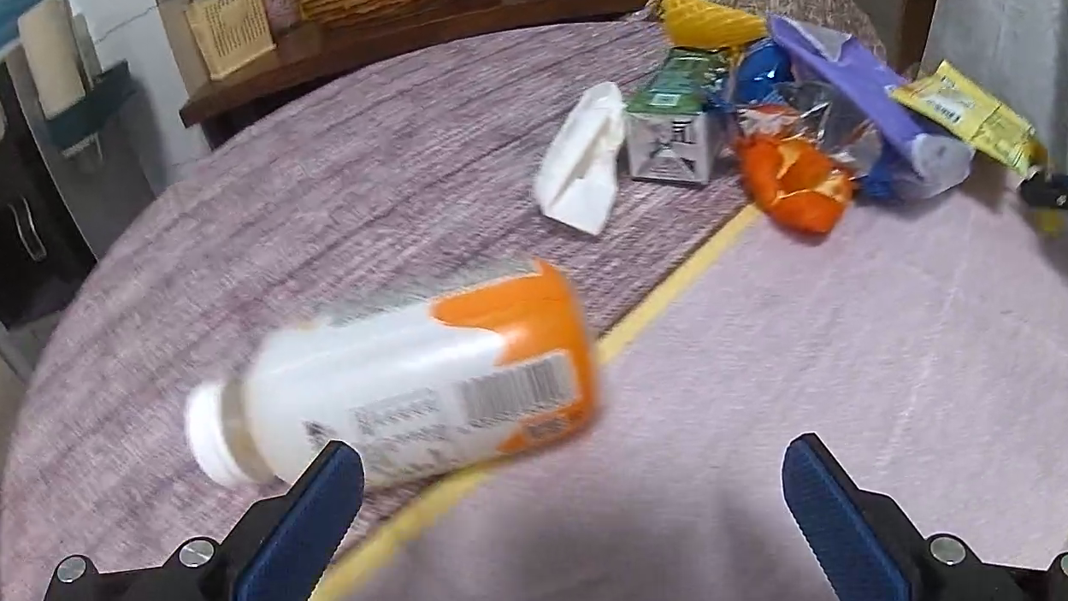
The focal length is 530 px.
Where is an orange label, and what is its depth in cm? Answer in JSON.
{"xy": [399, 387], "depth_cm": 14.1}
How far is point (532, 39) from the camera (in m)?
0.504
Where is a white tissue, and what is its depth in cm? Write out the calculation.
Location: (579, 160)
Endpoints: (553, 139), (617, 166)
Size in the image = sqrt((617 - 553)^2 + (166 - 139)^2) = 69 px
Physical size: about 3.6 cm
Distance = focal length * physical size / size in the image = 530 * 3.6 / 69 = 27.7 cm
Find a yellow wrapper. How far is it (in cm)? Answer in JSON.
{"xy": [964, 117], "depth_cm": 24.4}
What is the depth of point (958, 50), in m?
0.608
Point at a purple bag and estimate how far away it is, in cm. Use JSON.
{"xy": [863, 95], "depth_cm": 24.1}
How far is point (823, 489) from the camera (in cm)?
8.5
